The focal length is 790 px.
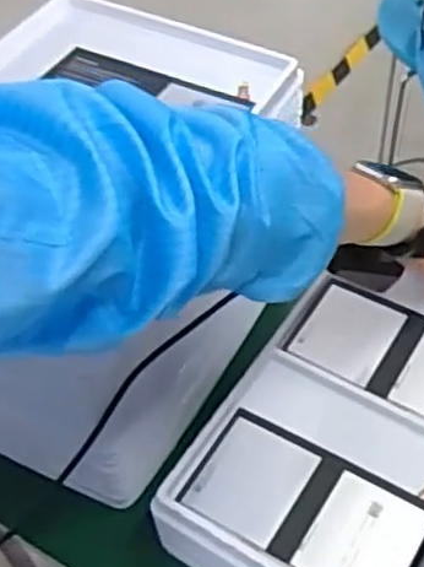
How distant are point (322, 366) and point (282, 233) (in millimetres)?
224

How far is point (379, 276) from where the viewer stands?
618mm

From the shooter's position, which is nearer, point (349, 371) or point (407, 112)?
point (349, 371)

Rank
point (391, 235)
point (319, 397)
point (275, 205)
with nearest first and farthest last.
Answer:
1. point (275, 205)
2. point (391, 235)
3. point (319, 397)

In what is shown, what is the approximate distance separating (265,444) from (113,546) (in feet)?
0.521

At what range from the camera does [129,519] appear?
665 mm

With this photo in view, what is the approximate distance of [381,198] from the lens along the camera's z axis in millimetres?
547

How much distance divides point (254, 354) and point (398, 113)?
718mm

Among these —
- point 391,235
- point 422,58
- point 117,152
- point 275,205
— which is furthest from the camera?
point 422,58

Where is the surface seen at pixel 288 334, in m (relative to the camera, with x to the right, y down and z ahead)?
(0.065, 0.043, 0.670)

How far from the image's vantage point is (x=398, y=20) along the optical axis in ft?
4.146

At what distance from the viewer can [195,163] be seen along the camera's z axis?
39.9 centimetres

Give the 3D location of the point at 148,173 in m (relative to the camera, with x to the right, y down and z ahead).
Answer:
(-0.029, -0.051, 0.372)

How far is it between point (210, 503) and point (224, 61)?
1.225ft

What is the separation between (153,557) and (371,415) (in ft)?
0.702

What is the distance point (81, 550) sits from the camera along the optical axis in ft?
2.138

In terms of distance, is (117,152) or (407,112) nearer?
(117,152)

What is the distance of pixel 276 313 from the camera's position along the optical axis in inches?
27.34

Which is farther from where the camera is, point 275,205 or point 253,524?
point 253,524

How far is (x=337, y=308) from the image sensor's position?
27.46 inches

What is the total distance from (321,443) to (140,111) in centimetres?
32.4

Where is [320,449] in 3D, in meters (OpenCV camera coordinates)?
(0.084, 0.129, 0.604)

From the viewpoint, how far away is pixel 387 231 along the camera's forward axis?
0.557 meters
